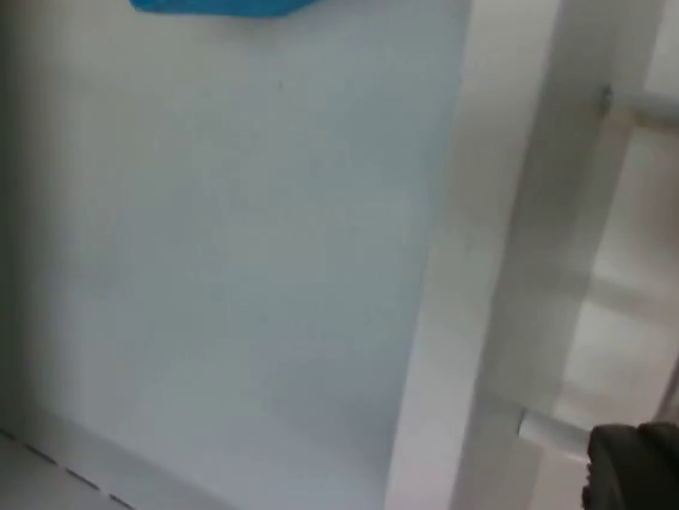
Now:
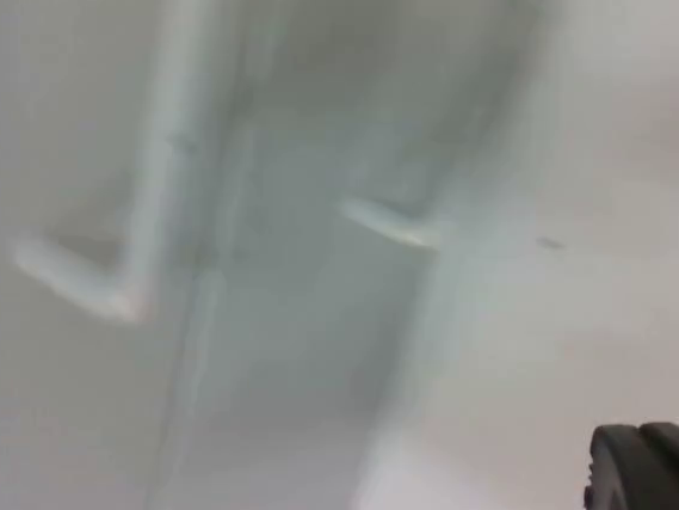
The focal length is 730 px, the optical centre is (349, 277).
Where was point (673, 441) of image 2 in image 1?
on the gripper
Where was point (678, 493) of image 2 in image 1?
on the gripper
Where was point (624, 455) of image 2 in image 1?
on the gripper
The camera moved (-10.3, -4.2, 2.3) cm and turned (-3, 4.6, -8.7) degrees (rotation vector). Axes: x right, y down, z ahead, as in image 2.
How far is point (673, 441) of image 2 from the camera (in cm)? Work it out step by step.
Match in image 1: it moves with the camera, so can't triangulate
Depth by eye: about 11.0 cm
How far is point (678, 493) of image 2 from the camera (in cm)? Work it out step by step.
Match in image 1: it moves with the camera, so can't triangulate
Depth by eye: about 9.3 cm
